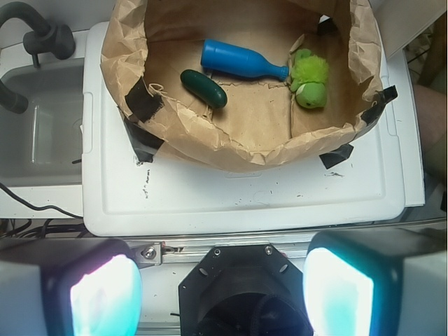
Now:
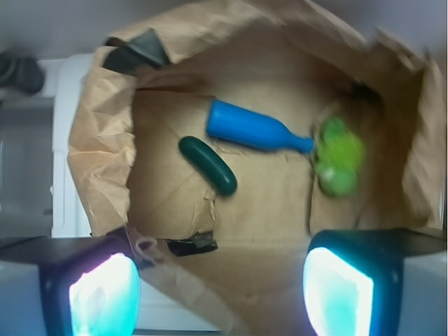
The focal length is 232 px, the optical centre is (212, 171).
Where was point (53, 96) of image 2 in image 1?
[83, 56]
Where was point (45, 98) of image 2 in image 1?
[77, 58]
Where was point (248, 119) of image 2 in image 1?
[232, 50]
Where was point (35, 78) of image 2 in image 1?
[69, 40]
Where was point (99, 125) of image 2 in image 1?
[124, 32]
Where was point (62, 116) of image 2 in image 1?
[90, 67]
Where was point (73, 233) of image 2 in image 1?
[99, 156]
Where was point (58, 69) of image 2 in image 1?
[86, 36]
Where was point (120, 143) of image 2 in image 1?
[137, 46]
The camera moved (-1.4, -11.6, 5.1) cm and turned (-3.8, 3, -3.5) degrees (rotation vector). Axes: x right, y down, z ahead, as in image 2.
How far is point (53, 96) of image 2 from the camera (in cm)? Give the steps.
Match in image 1: (83, 56)
Lens distortion: too large to triangulate
Depth ≈ 25.2 cm
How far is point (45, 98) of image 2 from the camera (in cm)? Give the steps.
Match in image 1: (77, 58)
Lens distortion: too large to triangulate
Depth ≈ 25.3 cm
